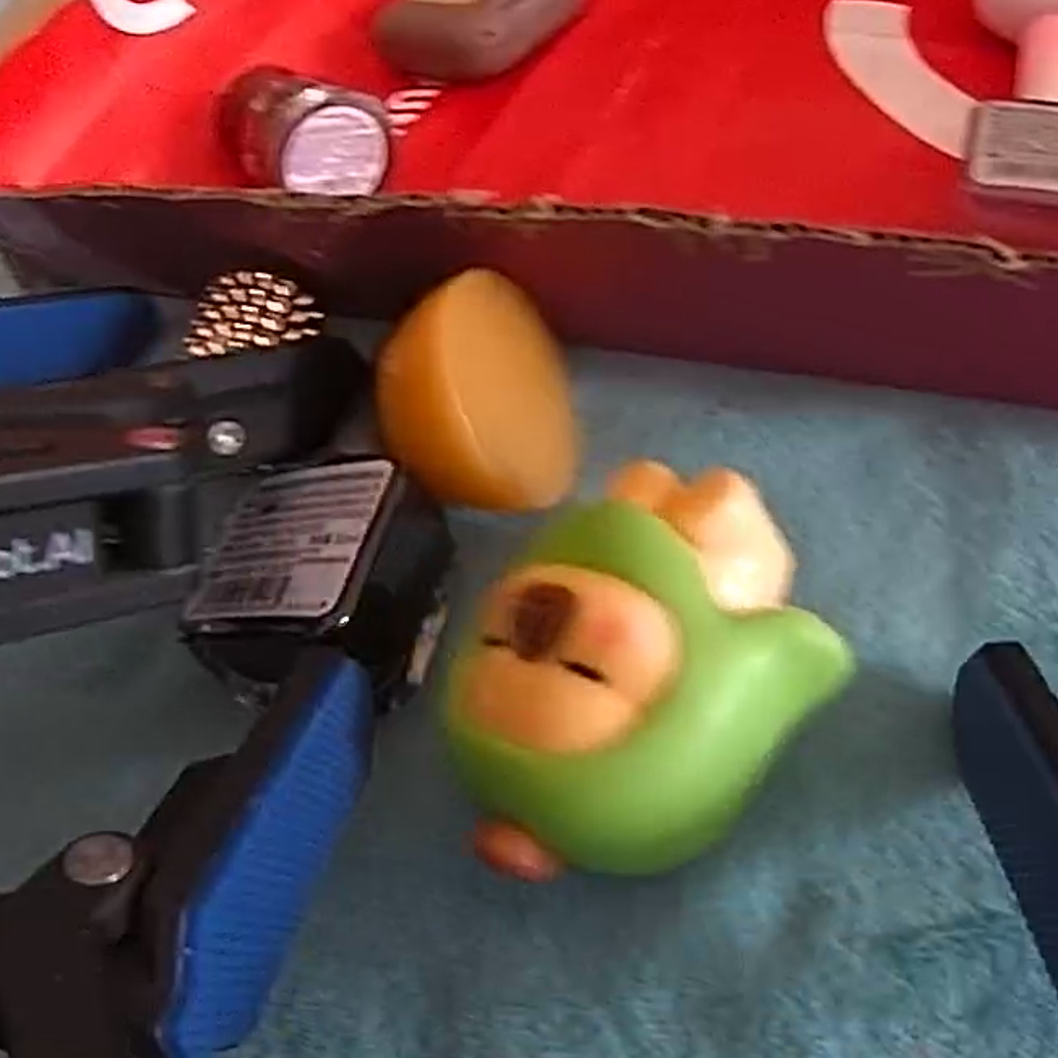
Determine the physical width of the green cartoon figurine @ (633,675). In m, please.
About 0.036 meters.
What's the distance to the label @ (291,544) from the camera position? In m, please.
About 0.128 meters.
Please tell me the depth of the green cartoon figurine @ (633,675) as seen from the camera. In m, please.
About 0.097 meters.
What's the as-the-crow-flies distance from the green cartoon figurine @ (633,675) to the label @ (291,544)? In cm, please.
About 5.7 centimeters.
